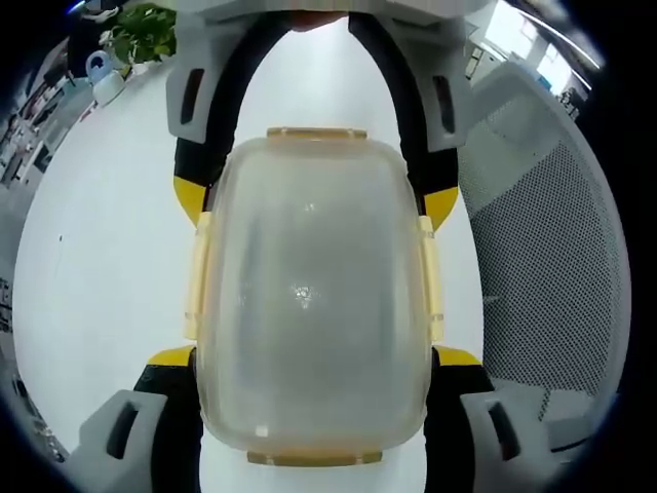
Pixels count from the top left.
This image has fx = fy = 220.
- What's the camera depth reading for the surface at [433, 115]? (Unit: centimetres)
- 6.8 centimetres
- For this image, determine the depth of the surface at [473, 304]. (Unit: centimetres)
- 15.9 centimetres
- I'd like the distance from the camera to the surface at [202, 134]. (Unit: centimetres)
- 7.3 centimetres
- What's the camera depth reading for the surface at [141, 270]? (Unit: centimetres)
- 15.4 centimetres
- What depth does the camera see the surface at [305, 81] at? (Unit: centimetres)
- 25.6 centimetres
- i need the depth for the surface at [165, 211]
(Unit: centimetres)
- 17.5 centimetres
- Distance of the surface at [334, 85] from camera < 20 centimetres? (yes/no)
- no
